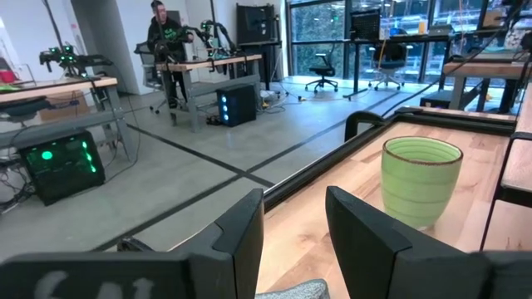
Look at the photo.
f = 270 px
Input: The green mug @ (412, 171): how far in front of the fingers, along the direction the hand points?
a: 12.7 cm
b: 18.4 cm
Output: b
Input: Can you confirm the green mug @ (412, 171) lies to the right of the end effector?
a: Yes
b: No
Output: a
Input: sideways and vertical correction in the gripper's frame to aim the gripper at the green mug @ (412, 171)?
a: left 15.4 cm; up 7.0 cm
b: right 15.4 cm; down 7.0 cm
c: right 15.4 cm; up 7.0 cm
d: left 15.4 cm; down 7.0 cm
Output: b
